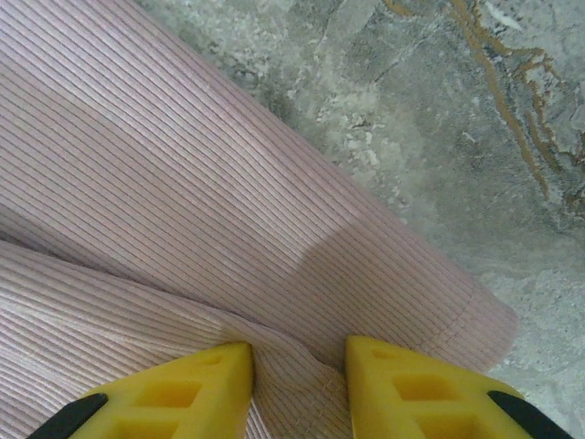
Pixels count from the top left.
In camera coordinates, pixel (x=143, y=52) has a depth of 0.069 m.
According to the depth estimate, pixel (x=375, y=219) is 0.084 m from the camera.
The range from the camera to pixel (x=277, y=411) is 0.089 m.
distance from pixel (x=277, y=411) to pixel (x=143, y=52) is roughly 0.087 m
